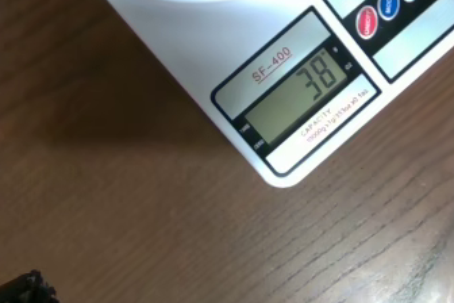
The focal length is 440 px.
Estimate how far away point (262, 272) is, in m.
0.235
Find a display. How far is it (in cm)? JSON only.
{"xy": [319, 76], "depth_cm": 21.7}
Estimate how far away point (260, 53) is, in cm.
21.3
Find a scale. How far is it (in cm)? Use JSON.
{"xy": [297, 6], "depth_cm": 21.3}
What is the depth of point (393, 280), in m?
0.237
